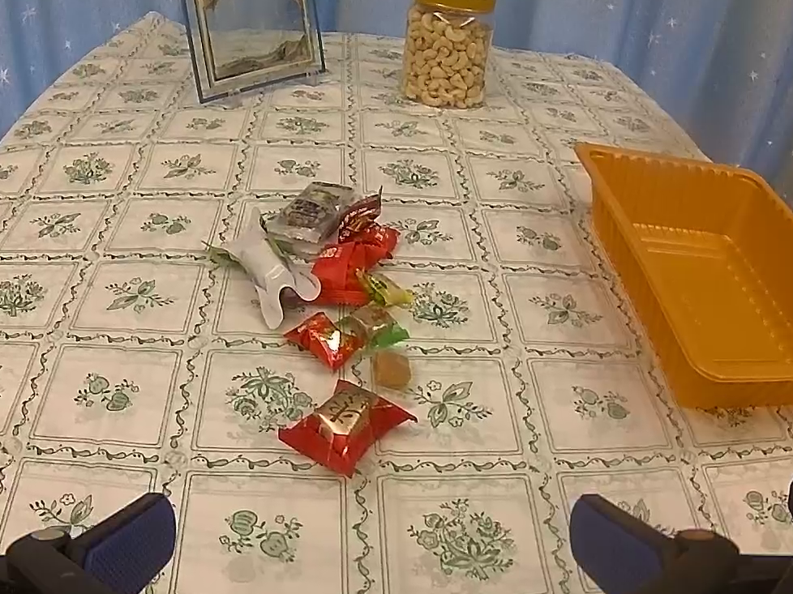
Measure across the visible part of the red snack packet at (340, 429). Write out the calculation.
Real span ≈ 4.8 cm
Endpoints: (309, 457), (379, 397)
Span in pixels = √((379 - 309)² + (457 - 397)²) = 92 px
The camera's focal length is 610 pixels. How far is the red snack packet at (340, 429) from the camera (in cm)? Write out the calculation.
Depth = focal length · real span / span in pixels = 610 · 4.8 / 92 = 31.8 cm
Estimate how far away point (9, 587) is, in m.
0.080
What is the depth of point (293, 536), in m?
0.289
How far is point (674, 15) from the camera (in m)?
0.878
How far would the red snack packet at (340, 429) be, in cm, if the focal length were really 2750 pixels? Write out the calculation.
Depth = focal length · real span / span in pixels = 2750 · 4.8 / 92 = 143.5 cm
